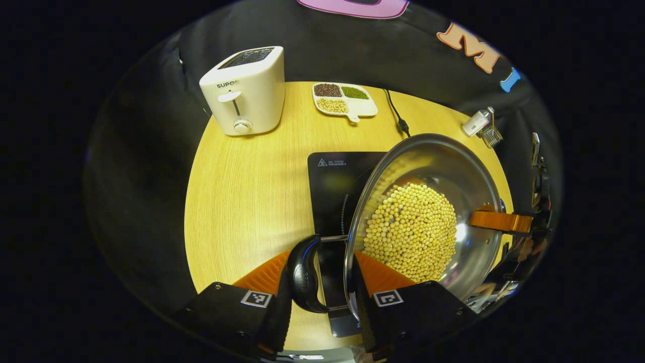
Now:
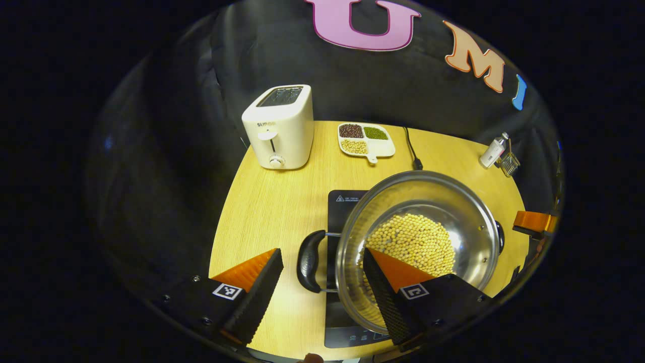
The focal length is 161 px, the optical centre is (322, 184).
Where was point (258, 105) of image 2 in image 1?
[220, 68]
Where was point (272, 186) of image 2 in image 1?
[240, 155]
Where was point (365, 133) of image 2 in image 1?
[343, 92]
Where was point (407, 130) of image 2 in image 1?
[388, 92]
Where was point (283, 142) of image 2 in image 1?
[249, 103]
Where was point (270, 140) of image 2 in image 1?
[233, 101]
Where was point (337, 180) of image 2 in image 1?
[315, 141]
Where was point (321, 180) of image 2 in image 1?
[296, 142]
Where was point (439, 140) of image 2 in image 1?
[422, 105]
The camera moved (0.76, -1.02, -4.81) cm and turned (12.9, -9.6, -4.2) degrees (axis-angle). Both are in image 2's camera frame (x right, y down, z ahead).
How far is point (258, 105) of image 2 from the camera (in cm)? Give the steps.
Same point in image 1: (220, 68)
Lens distortion: too large to triangulate
Estimated depth: about 27.2 cm
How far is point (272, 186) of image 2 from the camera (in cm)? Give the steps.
Same point in image 1: (240, 155)
Lens distortion: too large to triangulate
Estimated depth: about 33.8 cm
